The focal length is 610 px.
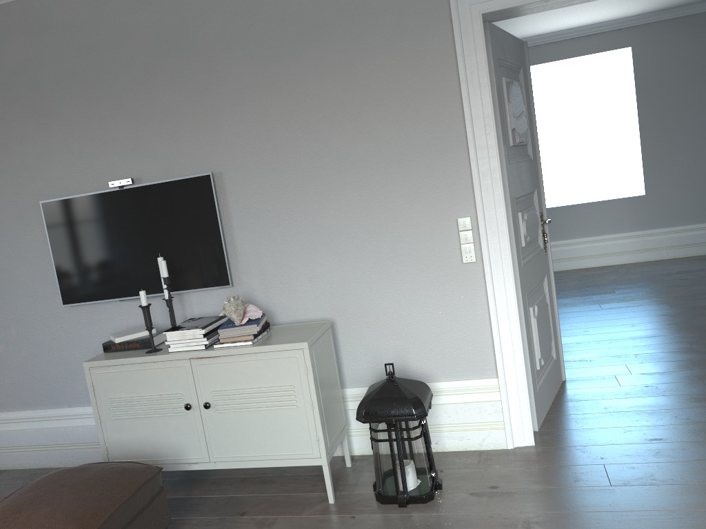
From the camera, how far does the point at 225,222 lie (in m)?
3.22

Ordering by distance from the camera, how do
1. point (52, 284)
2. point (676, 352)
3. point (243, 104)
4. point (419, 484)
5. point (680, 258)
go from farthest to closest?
point (680, 258) → point (676, 352) → point (52, 284) → point (243, 104) → point (419, 484)

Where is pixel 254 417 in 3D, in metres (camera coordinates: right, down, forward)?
(-0.45, 0.71, 2.77)

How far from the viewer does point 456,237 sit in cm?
296

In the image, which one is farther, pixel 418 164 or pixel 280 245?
pixel 280 245

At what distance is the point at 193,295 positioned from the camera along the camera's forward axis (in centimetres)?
333

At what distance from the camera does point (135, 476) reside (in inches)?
93.3

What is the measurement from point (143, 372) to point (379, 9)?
6.67ft

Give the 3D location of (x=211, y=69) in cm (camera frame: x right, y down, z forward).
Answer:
(-72, -97, 311)

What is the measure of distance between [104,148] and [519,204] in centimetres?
225

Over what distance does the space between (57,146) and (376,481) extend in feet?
8.08

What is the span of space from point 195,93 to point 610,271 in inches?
210

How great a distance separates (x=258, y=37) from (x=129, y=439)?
2.06m

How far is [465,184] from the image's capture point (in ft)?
9.54

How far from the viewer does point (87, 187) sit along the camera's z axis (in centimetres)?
338

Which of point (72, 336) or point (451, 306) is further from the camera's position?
point (72, 336)

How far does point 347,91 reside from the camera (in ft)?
9.73

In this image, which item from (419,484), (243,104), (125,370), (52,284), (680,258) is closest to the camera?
(419,484)

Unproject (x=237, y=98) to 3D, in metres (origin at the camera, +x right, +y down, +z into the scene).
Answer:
(-0.59, -0.82, 3.10)

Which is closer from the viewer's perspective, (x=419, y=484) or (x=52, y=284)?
(x=419, y=484)

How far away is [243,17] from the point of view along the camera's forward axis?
9.94ft

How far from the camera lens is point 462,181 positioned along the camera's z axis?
2.91 metres

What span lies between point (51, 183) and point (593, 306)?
4.42 m
